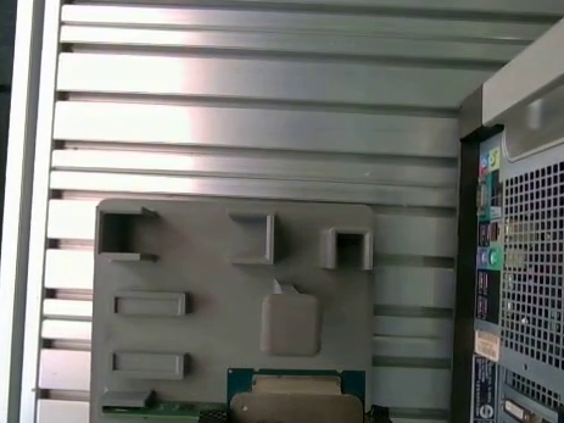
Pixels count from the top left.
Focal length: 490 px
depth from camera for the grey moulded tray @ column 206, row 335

366 millimetres

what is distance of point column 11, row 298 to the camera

373 millimetres

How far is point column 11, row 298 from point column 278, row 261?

215 millimetres

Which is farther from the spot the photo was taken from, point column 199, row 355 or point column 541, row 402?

point column 199, row 355

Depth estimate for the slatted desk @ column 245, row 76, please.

393 millimetres

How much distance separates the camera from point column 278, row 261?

374 millimetres

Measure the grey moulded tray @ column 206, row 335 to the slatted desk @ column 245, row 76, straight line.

208 millimetres

